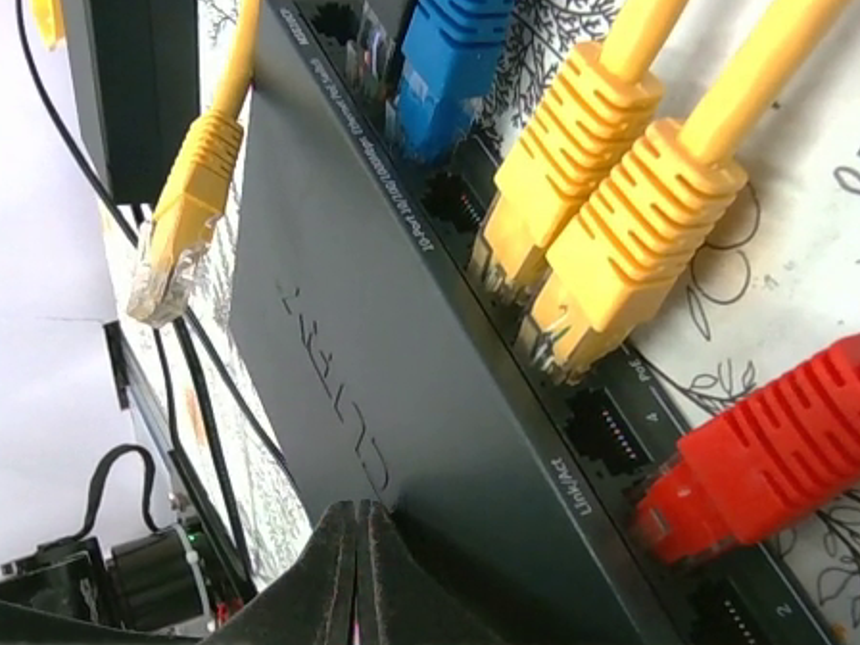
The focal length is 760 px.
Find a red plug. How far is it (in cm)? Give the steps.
Pixel: (761, 465)
Endpoints: (785, 372), (854, 481)
Size in the image = sqrt((854 - 785)^2 + (481 - 372)^2) = 129 px
Physical size ≈ 1.2 cm
Depth = focal length * physical size / size in the image = 760 * 1.2 / 129 = 7.1 cm
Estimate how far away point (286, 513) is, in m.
0.312
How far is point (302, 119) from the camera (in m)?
0.135
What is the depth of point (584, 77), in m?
0.084
